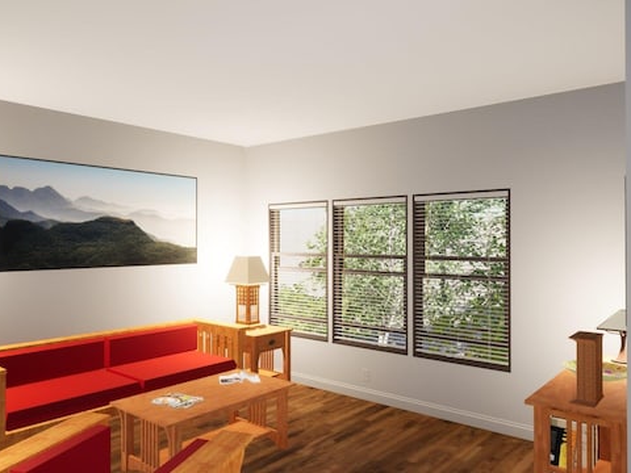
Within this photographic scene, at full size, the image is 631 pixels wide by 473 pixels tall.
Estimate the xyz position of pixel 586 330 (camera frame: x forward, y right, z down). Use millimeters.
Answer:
(4104, 1989, 691)

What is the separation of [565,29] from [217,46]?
1905 mm

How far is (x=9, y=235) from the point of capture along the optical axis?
4.16 meters

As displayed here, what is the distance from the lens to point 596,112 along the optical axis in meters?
4.04

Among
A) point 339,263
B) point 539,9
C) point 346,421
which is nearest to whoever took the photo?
point 539,9

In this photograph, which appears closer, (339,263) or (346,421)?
(346,421)

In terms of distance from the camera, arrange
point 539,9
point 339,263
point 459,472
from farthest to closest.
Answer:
1. point 339,263
2. point 459,472
3. point 539,9

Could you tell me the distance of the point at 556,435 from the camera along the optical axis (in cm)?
316

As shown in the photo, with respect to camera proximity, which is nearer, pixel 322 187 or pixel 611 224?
pixel 611 224

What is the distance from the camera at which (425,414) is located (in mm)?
4849

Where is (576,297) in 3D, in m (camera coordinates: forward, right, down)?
(4.14, 1.93, 0.45)

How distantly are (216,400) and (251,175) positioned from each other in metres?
3.20

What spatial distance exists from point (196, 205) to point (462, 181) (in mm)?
2685

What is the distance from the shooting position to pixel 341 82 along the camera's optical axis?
3849mm

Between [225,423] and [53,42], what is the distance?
3122 millimetres

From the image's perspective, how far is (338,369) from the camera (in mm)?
5459

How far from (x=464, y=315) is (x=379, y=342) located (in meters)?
0.91

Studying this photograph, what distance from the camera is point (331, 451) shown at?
3.95 m

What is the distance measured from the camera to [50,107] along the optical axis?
4.35 metres

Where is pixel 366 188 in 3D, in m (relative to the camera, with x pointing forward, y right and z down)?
(5.27, 0.49, -0.46)

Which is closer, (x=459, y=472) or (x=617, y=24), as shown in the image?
(x=617, y=24)

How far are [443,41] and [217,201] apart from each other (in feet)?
11.2

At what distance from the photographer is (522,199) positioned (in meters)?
4.37
